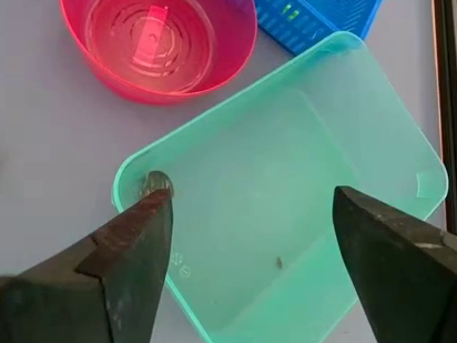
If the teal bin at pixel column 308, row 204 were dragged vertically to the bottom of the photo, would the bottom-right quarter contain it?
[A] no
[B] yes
B
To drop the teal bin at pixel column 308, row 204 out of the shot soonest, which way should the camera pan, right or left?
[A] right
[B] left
B
